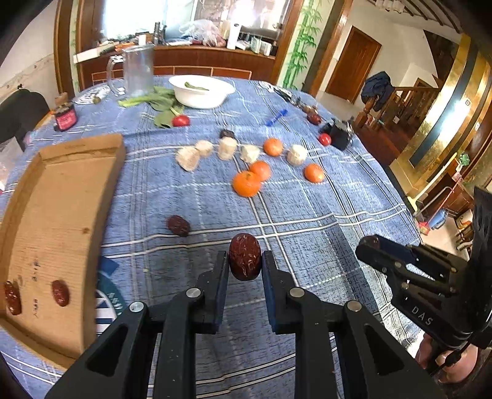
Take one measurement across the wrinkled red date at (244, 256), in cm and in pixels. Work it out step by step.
Physical span ≈ 3.1 cm
Edge pixels: (244, 233), (244, 280)
Apparent span = 280 - 233 = 47 px
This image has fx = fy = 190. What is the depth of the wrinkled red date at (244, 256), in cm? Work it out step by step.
Depth = focal length · physical span / apparent span = 190 · 3.1 / 47 = 12.5 cm
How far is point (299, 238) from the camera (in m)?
0.230
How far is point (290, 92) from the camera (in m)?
0.576
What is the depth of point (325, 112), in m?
0.523
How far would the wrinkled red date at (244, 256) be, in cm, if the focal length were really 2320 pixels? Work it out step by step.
Depth = focal length · physical span / apparent span = 2320 · 3.1 / 47 = 153.0 cm
